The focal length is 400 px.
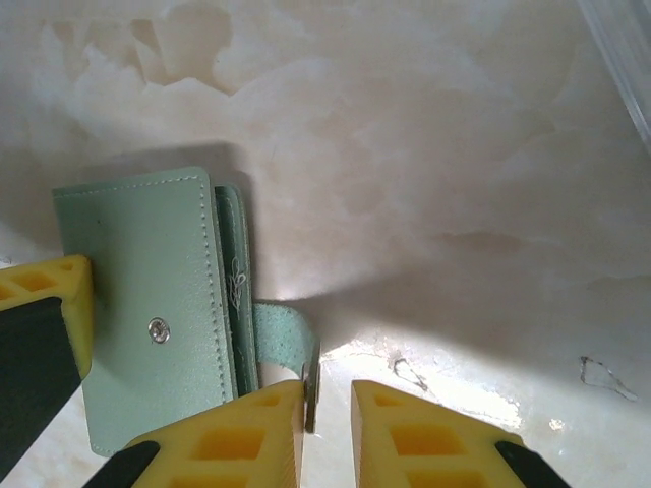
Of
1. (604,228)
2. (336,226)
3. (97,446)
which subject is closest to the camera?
(604,228)

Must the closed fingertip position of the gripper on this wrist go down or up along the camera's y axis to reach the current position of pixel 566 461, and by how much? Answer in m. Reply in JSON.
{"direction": "down", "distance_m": 0.026}

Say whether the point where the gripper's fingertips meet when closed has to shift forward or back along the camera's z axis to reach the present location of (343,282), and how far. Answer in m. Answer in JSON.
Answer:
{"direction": "forward", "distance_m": 0.034}

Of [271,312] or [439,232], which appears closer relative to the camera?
[439,232]

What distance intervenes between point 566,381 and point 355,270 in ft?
0.220

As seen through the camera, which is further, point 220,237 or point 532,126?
point 220,237

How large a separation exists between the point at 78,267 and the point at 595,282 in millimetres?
156

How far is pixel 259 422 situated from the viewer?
0.234ft

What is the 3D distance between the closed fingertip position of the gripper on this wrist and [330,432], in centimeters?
5.4

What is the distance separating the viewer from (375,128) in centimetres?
11.6

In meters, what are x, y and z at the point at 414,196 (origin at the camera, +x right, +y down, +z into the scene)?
(0.026, -0.015, 0.116)

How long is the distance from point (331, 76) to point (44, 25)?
0.117 meters

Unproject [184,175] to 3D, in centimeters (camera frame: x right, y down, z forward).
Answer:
(-4.3, -2.2, 12.1)

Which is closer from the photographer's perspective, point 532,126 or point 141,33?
point 532,126

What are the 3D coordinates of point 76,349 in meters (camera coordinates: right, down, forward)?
(-0.077, 0.031, 0.123)

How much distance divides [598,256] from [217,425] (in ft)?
0.329

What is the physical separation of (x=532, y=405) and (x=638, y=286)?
43 mm

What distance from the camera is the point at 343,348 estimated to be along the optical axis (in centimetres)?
13.1

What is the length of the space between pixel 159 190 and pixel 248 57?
50 millimetres

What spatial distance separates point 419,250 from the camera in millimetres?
118

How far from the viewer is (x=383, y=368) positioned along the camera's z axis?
128mm

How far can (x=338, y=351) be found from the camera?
0.132m

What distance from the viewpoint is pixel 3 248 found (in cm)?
17.8

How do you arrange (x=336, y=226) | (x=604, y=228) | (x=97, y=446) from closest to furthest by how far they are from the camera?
(x=604, y=228), (x=336, y=226), (x=97, y=446)

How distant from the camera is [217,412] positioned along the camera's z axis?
74 mm

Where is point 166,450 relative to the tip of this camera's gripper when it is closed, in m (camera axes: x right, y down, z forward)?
(-0.026, -0.003, -0.031)

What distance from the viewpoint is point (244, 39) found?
0.124m
